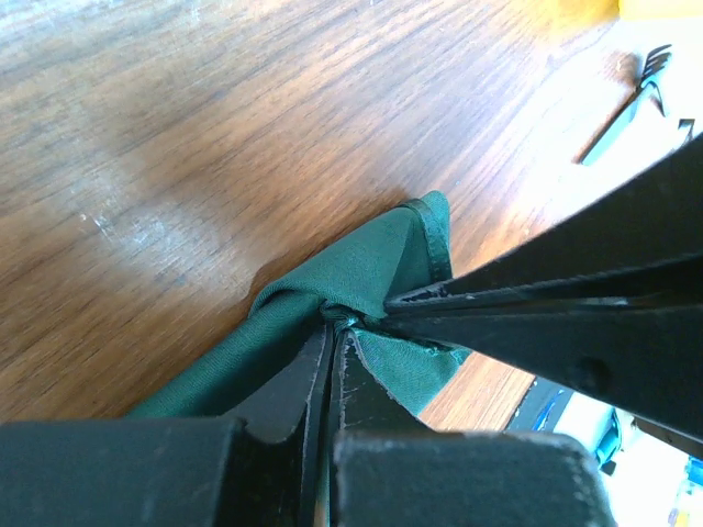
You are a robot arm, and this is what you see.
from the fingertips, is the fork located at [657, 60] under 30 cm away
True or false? false
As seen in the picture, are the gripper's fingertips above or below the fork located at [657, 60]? below
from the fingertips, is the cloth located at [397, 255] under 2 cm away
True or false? false
